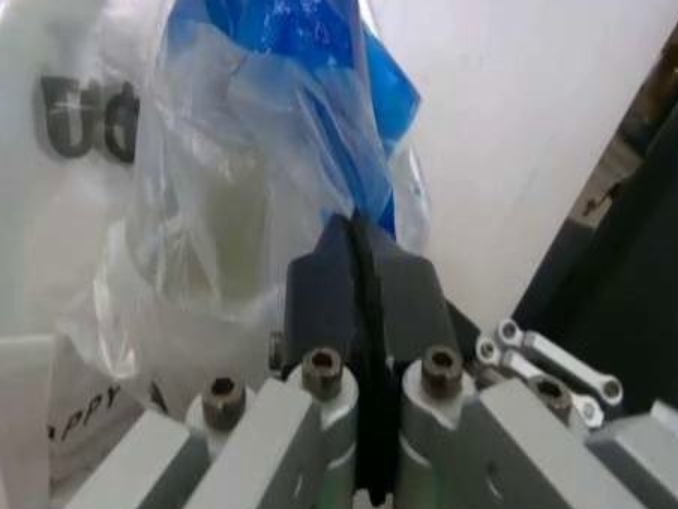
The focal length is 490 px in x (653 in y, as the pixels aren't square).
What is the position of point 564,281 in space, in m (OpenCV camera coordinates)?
(0.344, 0.031, 0.766)

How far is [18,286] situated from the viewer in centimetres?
27.0

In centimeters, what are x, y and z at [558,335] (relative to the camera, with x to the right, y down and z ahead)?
(33.7, 9.3, 77.3)

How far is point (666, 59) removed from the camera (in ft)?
1.905

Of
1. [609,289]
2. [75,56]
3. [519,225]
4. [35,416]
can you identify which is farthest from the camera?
[609,289]

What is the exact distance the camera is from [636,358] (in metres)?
0.705

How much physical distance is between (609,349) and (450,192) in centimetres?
37.6

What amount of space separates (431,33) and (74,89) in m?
0.268

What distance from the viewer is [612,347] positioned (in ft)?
2.360

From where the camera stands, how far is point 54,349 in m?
0.291

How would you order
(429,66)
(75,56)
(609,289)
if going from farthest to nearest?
(609,289)
(429,66)
(75,56)

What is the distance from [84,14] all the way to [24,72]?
0.037 metres

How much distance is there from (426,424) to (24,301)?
0.893ft

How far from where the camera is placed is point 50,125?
24.6cm

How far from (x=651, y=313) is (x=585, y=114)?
26.1 centimetres

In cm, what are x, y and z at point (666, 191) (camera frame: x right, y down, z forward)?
(41.7, -6.0, 64.4)

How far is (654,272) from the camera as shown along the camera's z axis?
26.39 inches

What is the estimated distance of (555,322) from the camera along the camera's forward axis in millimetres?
779

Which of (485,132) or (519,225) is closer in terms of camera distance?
(485,132)

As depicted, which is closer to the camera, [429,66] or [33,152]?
[33,152]

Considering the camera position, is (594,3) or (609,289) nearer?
(594,3)

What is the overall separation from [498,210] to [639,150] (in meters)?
0.233

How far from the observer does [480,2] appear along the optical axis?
0.402m
